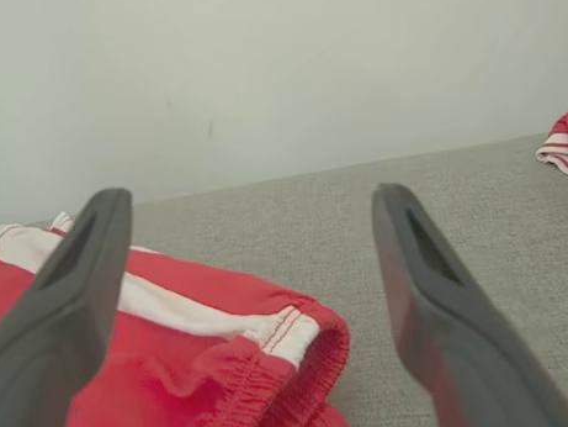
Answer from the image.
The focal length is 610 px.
Q1. What's the camera depth reading for the spot at <128, 96>, in inches? A rough figure will do. Just the number.
A1. 24

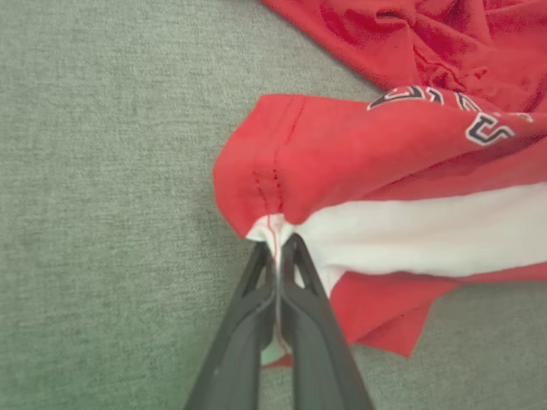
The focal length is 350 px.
Q2. What's the camera depth reading for the spot at <449, 263>, in inches? A rough figure will do. Just the number.
A2. 5

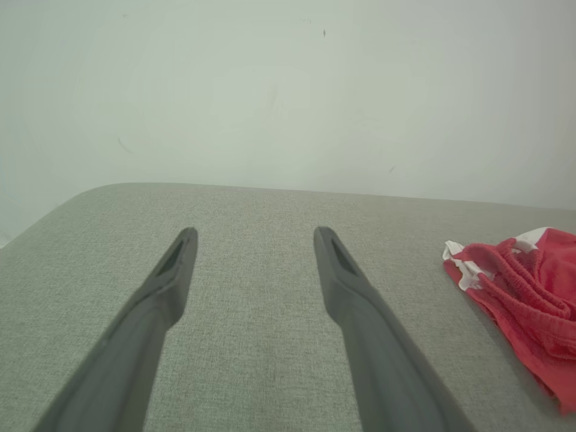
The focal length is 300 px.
Q3. What's the camera depth reading for the spot at <321, 188>, in inches? A rough figure will do. Just the number.
A3. 27

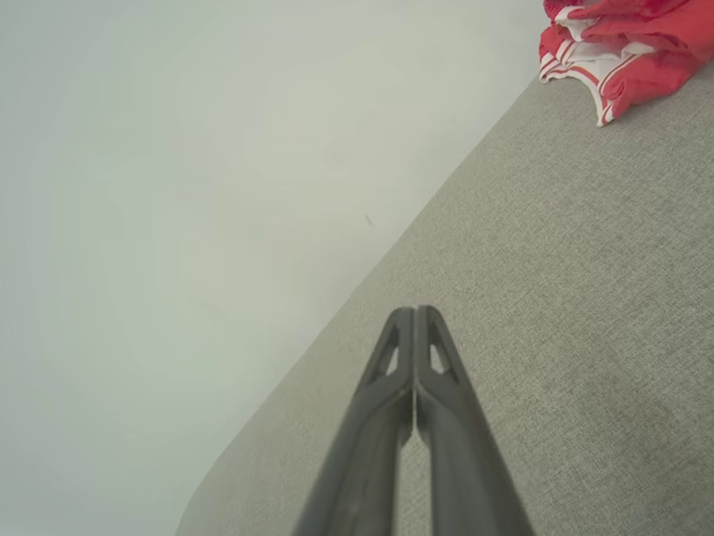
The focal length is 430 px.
Q4. What's the camera depth reading for the spot at <127, 168>, in inches? A rough figure will do. Just the number.
A4. 25

